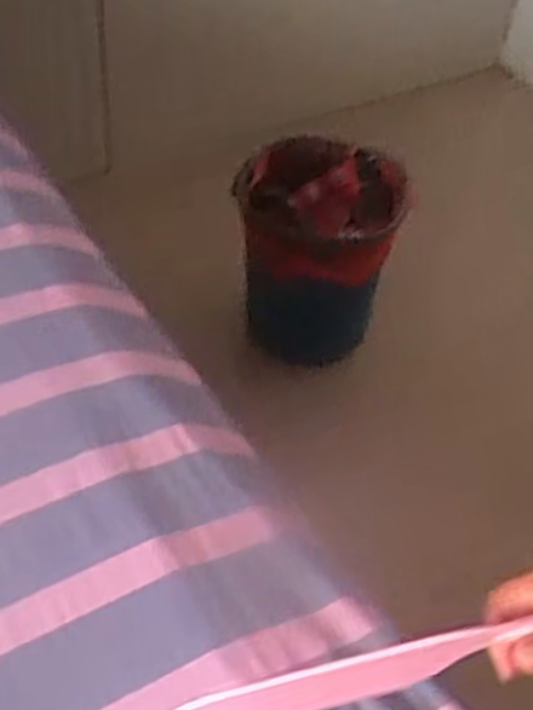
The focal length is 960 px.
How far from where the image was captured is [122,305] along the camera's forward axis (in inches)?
34.57

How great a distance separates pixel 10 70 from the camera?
1.783 meters

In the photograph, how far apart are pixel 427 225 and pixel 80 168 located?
2.460 ft

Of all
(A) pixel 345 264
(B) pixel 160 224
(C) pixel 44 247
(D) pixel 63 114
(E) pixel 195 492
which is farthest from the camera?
(B) pixel 160 224

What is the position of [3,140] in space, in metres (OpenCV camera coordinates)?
(-0.293, -0.239, 1.061)

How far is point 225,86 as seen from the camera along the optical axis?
2063 mm

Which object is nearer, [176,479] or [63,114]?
[176,479]

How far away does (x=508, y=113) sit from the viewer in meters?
1.932

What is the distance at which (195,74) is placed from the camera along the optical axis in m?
1.986

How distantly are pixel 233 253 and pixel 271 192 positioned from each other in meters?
0.897

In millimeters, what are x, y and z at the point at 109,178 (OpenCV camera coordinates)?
(-340, -384, 2071)

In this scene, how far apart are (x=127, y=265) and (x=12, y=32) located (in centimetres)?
63.1

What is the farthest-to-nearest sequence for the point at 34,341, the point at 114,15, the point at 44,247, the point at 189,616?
1. the point at 114,15
2. the point at 44,247
3. the point at 34,341
4. the point at 189,616

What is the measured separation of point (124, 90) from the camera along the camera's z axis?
197.5cm

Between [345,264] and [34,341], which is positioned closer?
[34,341]

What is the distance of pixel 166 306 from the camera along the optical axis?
7.610ft

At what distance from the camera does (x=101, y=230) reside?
2.126 meters

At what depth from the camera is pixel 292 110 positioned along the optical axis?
2194 millimetres

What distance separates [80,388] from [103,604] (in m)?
0.199

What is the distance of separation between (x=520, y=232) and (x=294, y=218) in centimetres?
74.9

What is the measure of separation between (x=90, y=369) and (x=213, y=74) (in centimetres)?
135.2

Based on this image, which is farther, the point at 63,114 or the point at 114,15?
the point at 63,114

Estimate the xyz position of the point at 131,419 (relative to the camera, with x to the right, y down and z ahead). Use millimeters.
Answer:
(-110, 52, 780)
